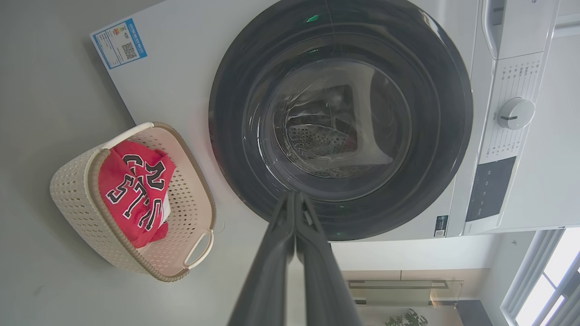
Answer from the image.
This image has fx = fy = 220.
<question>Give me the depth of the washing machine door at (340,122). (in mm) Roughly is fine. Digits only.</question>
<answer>441</answer>
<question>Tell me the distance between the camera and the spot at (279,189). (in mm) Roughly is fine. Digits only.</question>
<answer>466</answer>
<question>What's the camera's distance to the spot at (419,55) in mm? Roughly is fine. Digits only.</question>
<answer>331</answer>
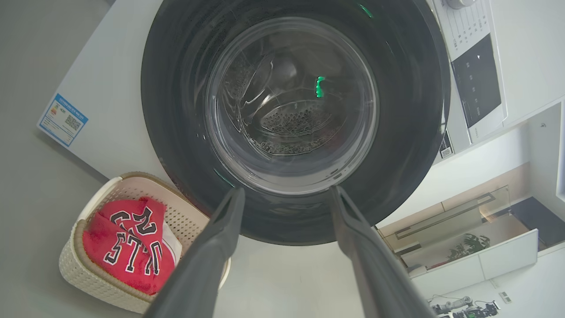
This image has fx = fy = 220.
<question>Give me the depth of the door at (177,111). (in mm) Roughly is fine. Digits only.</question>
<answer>357</answer>
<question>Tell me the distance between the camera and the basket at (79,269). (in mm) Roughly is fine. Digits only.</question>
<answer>276</answer>
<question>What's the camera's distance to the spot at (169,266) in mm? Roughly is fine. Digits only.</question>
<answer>387</answer>
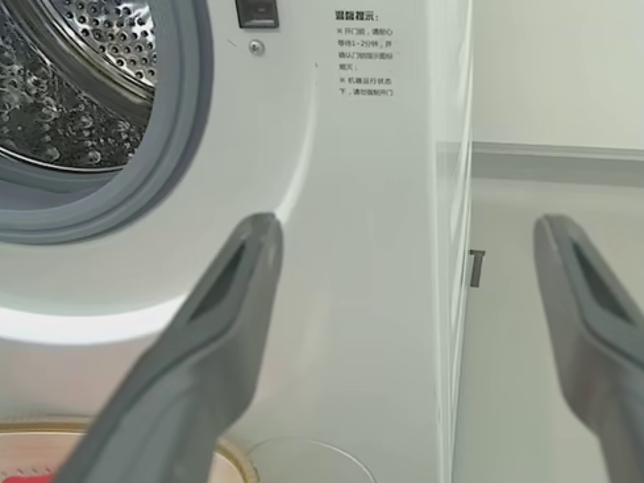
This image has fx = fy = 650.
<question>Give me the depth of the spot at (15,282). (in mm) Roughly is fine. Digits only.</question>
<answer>466</answer>
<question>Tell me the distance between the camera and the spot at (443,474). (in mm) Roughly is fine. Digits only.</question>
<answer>473</answer>
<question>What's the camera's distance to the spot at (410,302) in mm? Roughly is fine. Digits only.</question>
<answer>374</answer>
